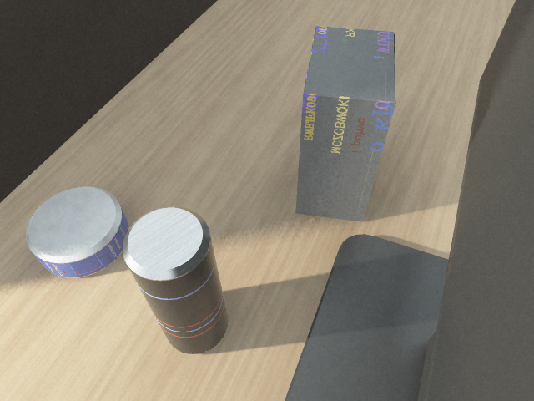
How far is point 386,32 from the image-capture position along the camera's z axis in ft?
1.198

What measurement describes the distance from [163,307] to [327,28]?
26.4 centimetres

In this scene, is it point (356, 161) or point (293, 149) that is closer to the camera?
point (356, 161)

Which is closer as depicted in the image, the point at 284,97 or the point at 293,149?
the point at 293,149

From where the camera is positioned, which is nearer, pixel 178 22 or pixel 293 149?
pixel 293 149

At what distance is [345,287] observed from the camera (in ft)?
1.222

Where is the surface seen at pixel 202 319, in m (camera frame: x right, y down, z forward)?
(-0.045, 0.083, 0.301)

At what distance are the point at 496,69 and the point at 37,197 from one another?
0.455 metres

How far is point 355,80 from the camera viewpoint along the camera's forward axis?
325mm

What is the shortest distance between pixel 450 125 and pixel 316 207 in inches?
8.43

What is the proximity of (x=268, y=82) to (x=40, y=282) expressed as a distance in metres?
0.357

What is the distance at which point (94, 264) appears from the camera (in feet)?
1.257

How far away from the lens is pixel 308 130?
345 mm

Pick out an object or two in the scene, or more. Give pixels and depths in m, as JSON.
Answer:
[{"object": "can", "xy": [78, 231], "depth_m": 0.383}]

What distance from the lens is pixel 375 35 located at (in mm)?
363

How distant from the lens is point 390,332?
0.347m

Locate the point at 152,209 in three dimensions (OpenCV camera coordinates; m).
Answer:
(-0.118, 0.009, 0.441)

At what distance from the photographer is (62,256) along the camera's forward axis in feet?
1.205
